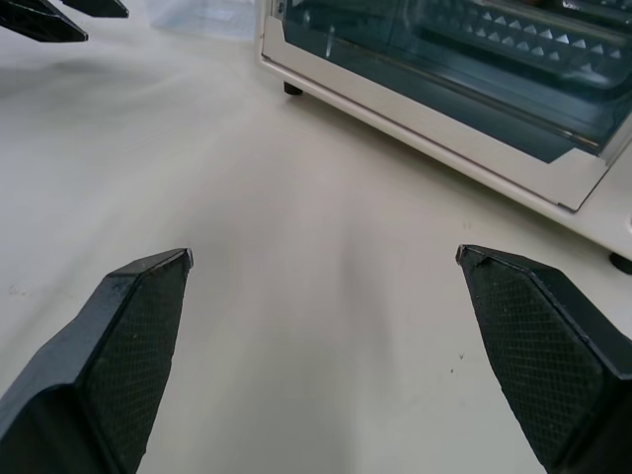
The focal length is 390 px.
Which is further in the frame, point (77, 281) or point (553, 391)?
point (77, 281)

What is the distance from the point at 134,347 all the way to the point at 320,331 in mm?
115

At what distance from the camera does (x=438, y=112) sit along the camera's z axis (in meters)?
0.252

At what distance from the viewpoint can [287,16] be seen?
29.6cm

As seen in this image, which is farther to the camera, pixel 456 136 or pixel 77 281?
pixel 456 136

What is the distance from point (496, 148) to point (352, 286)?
12.7 cm

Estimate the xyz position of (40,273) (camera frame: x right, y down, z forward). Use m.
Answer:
(-0.122, 0.016, 0.174)

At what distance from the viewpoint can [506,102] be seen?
0.757ft

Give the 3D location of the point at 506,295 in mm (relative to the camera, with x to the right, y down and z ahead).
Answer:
(41, 12, 81)

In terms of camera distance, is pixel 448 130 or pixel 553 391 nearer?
pixel 553 391

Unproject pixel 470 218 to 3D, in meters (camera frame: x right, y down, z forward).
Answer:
(0.105, -0.012, 0.255)

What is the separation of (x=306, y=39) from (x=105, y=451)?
29.6 cm

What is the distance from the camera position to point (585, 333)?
6.1 centimetres

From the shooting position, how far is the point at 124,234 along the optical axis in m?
0.197

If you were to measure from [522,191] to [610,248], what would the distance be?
56mm

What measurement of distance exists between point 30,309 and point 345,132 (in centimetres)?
24.4

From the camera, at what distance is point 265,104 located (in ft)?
1.115

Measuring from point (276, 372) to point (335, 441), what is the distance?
0.113 feet

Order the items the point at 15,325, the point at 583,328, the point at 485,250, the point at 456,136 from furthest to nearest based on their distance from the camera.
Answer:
the point at 456,136, the point at 15,325, the point at 485,250, the point at 583,328

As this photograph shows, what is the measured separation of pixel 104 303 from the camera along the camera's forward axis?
6.8cm

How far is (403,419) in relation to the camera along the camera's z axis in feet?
0.487

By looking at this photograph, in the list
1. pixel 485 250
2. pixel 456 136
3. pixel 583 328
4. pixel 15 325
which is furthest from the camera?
pixel 456 136

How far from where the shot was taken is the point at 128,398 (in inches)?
2.61
